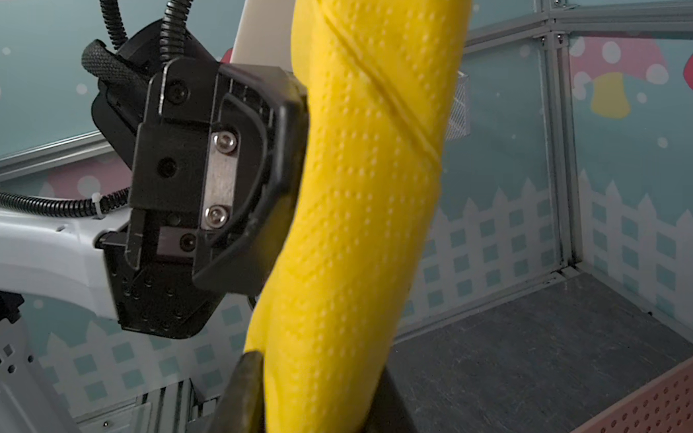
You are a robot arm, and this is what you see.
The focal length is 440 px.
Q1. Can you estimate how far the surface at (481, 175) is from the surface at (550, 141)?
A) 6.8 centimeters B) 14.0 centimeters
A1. B) 14.0 centimeters

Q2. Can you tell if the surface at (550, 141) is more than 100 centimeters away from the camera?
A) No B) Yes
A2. A) No

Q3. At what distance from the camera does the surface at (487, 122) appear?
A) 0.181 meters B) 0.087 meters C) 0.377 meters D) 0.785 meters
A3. D) 0.785 meters

